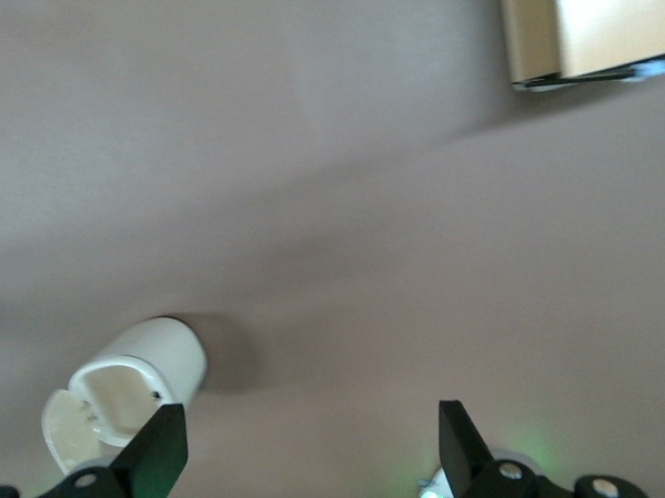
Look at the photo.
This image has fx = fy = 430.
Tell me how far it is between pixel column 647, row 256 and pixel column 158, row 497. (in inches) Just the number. 25.5
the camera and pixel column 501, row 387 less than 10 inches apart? No
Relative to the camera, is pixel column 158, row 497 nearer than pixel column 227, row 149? Yes
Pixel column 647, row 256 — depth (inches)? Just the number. 21.9
